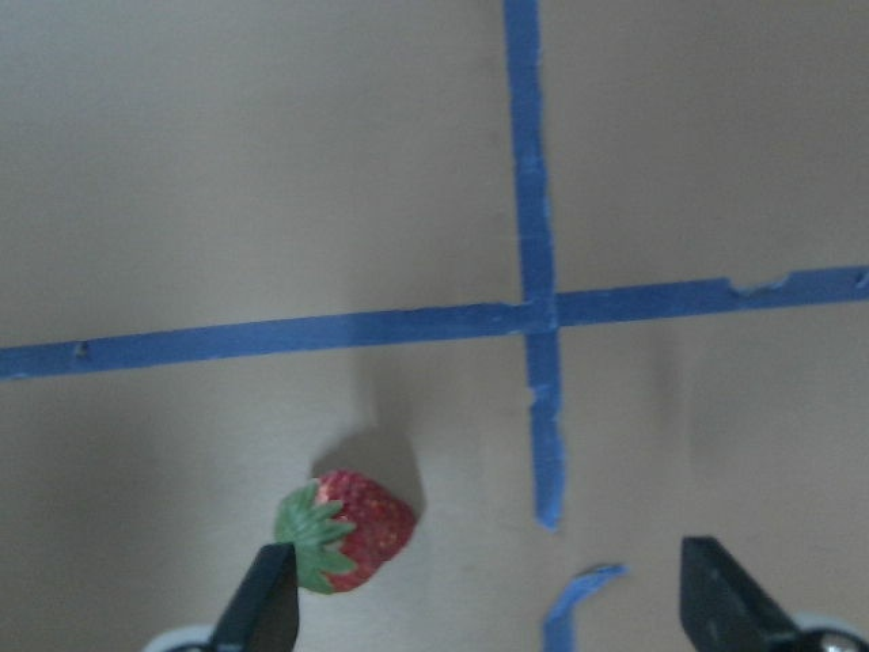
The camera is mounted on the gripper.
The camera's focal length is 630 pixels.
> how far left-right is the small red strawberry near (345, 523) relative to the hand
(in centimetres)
Left by 3.5 cm
